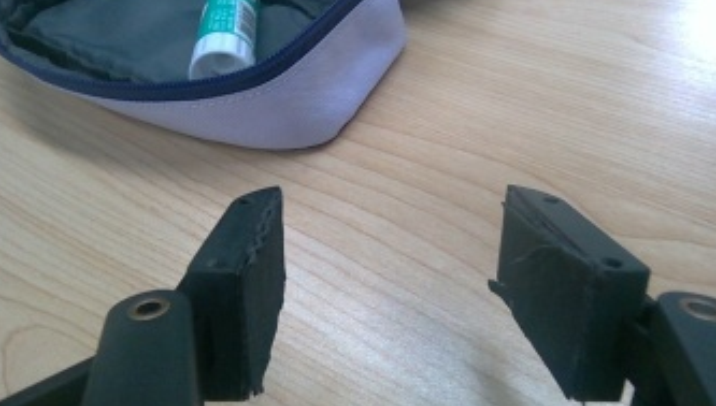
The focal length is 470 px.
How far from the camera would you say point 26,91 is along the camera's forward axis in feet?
0.78

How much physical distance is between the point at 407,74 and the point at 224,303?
6.35 inches

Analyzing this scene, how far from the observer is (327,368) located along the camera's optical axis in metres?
0.13

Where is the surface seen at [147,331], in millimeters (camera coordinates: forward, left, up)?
(62, 28, -17)

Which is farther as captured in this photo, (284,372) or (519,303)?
(284,372)

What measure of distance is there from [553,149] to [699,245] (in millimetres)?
54

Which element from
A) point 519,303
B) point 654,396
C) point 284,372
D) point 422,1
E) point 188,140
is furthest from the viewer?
point 422,1

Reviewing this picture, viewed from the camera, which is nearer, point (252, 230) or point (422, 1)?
point (252, 230)

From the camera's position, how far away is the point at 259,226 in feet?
0.28

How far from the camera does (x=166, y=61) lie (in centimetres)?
22.1

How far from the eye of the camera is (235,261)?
73mm

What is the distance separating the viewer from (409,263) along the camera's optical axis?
147 mm

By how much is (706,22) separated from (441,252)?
0.17 metres

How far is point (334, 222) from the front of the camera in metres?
0.16

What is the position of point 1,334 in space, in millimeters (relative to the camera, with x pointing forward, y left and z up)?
(147, 113, -42)

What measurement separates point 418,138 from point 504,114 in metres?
0.04

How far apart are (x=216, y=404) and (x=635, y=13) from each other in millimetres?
240

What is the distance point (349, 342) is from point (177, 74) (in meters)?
0.15

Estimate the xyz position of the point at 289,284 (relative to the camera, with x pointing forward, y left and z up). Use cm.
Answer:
(14.7, 2.2, -2.6)

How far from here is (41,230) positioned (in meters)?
0.17

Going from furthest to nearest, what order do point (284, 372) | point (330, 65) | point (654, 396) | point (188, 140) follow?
1. point (188, 140)
2. point (330, 65)
3. point (284, 372)
4. point (654, 396)

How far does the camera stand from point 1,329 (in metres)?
0.15

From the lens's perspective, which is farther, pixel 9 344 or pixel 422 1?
pixel 422 1
